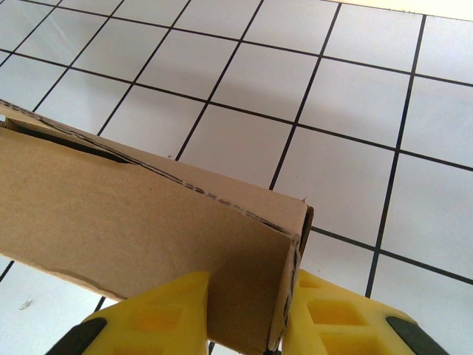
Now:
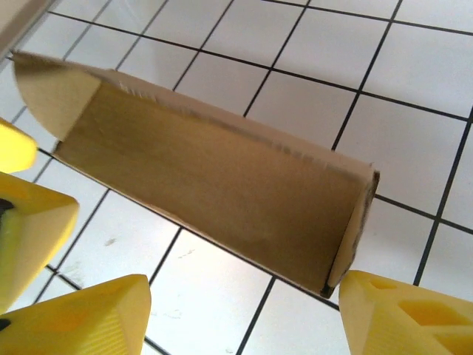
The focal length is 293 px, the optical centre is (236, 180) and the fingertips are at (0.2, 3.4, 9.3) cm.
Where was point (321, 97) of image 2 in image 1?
[259, 129]
